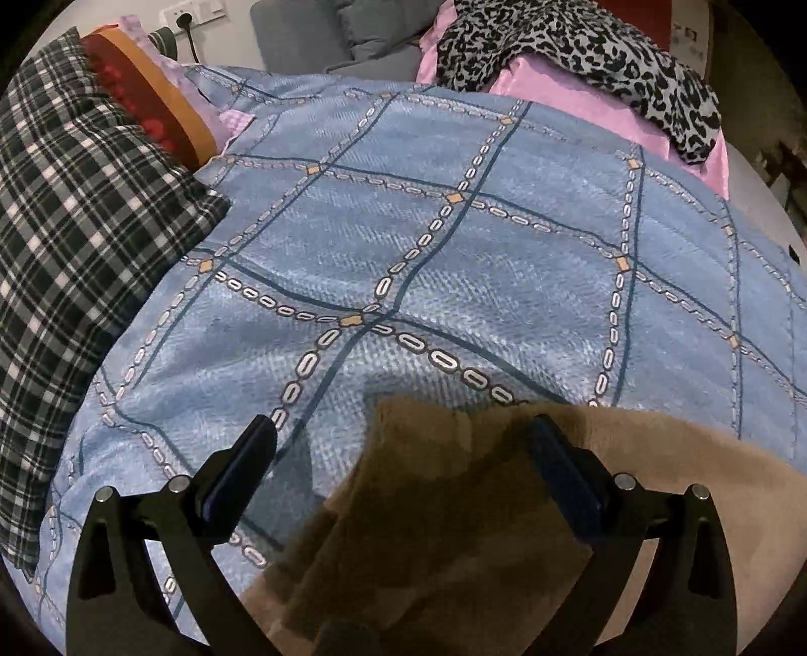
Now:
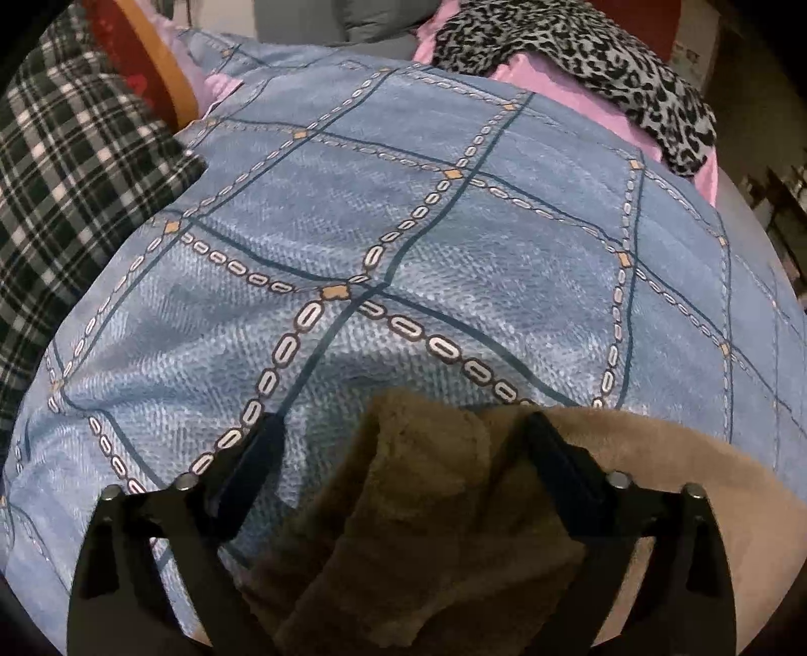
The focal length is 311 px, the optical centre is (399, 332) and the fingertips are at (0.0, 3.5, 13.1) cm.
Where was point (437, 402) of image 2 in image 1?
[434, 406]
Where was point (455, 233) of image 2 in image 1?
[455, 258]
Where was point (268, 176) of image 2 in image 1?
[288, 213]
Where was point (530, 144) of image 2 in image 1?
[527, 158]
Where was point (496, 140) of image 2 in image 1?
[495, 158]
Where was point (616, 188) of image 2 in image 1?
[615, 192]
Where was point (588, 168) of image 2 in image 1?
[585, 175]
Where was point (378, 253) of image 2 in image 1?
[387, 284]
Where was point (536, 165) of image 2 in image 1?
[534, 179]
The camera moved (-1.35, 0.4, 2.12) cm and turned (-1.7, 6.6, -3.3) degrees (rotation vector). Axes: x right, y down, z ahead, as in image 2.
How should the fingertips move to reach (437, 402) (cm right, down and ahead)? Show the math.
Same point in image 1: (434, 406)
Lens distortion: small
Without the rotation = (434, 406) rotated by (1.7, -6.6, 3.3) degrees = (394, 397)
Parallax in x = 394 - 437 = -43 px
Pixels from centre = 394 - 399 = -5 px
Depth = (focal length · move right - pixels from centre · move ahead) / parallax = (311 · (-1.35) - (-5) · 2.12) / (-43) = (-419.85 - (-10.6)) / (-43) = -409.25 / (-43) = 9.5 cm
Right of the camera = (x - centre x) · depth / focal length = (437 - 399) · 9.5 / 311 = 1.2 cm
Down from the camera = (y - centre y) · depth / focal length = (402 - 332) · 9.5 / 311 = 2.1 cm
Offset = (right, down, depth) - fingertips = (1.2, 2.1, 9.5) - (0.0, 3.5, 13.1) = (1.2, -1.4, -3.6) cm
Would the fingertips close on that exact spot? no
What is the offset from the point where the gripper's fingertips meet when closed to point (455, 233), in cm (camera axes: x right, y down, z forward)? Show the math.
Same point in image 1: (455, 258)
Lens distortion: small
Without the rotation = (455, 258) rotated by (1.7, -6.6, 3.3) degrees = (423, 252)
Parallax in x = 423 - 455 = -32 px
Pixels from centre = 423 - 399 = 24 px
Depth = (focal length · move right - pixels from centre · move ahead) / parallax = (311 · (-1.35) - 24 · 2.12) / (-32) = (-419.85 - 50.88) / (-32) = -470.73 / (-32) = 14.7 cm
Right of the camera ≈ 2.8 cm
Down from the camera ≈ -4.9 cm
Offset = (right, down, depth) - fingertips = (2.8, -4.9, 14.7) - (0.0, 3.5, 13.1) = (2.8, -8.4, 1.6) cm
Would the fingertips close on that exact spot? no
